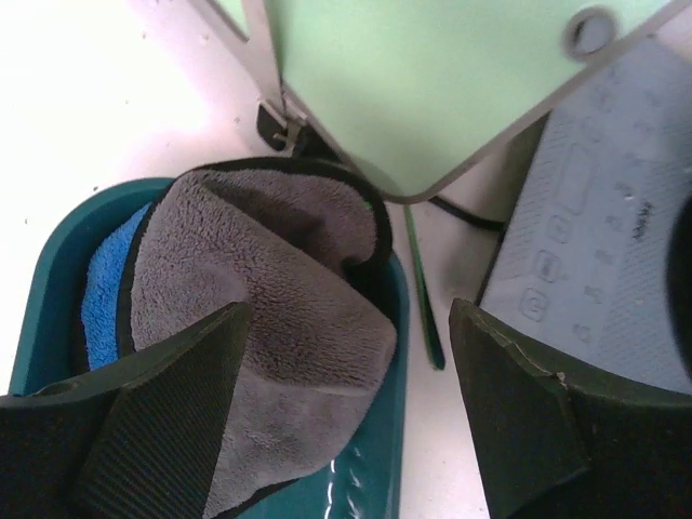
[request] Looking at a transparency of this image from the side where it reads correctly, is the blue cloth at column 106, row 265 to the right or left? Answer in JSON.
[reply] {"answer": "left"}
[request] Should a planner that only sees the left half of the picture be able to grasp the blue cloth at column 106, row 265? Answer in JSON.
[reply] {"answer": "yes"}
